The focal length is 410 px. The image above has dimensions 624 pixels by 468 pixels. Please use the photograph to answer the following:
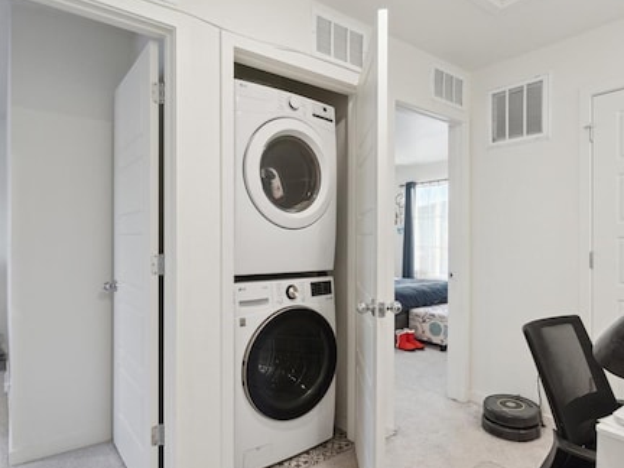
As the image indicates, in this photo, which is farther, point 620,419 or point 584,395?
point 584,395

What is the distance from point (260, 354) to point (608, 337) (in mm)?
1529

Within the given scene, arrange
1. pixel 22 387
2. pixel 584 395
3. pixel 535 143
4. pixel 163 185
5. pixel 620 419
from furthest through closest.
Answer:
pixel 535 143 → pixel 22 387 → pixel 163 185 → pixel 584 395 → pixel 620 419

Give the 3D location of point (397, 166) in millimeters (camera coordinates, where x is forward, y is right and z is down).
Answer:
(7293, 1506, -1173)

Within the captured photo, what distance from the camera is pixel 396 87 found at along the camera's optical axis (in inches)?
102

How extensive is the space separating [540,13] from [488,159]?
3.08 ft

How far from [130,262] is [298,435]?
48.5 inches

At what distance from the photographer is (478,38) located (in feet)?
8.41

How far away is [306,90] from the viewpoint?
2.59 metres

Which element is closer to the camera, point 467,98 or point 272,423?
point 272,423

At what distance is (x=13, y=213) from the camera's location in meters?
2.20

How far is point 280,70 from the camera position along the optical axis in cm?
205

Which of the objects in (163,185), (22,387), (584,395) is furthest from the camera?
(22,387)

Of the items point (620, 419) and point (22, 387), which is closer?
point (620, 419)

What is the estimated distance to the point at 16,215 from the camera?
7.24 feet

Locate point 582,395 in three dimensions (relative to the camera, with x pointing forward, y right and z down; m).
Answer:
(1.37, 0.91, 0.54)

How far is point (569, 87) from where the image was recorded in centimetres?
256

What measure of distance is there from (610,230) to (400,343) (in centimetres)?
259

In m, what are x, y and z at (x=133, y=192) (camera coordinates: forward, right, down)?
(2.01, -0.86, -0.20)

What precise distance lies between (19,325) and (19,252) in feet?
1.28

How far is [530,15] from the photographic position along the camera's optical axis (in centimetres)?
231

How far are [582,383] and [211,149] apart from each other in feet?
5.42

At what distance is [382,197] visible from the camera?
1577mm
